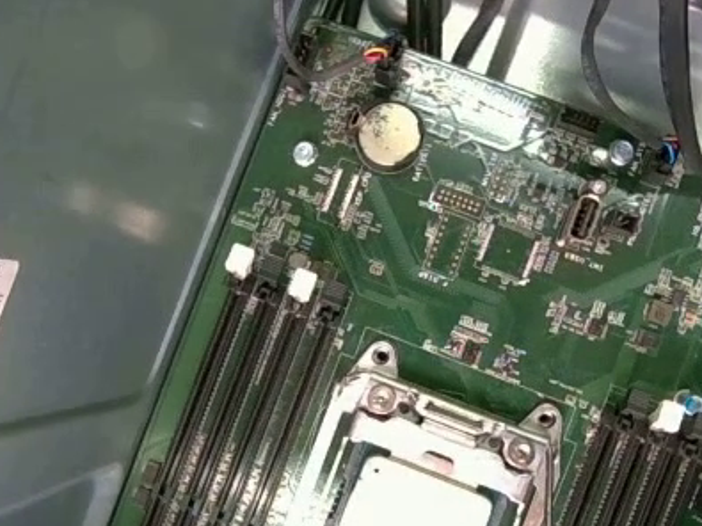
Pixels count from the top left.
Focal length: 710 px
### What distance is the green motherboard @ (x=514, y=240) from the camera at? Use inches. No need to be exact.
9

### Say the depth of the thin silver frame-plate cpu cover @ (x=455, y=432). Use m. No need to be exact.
0.21

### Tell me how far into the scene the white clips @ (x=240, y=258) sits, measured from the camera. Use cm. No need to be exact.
21

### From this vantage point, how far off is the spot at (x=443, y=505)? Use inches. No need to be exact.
8

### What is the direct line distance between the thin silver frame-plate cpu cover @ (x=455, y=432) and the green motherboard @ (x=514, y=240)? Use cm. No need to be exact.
6

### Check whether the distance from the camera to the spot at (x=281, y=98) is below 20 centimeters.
No.

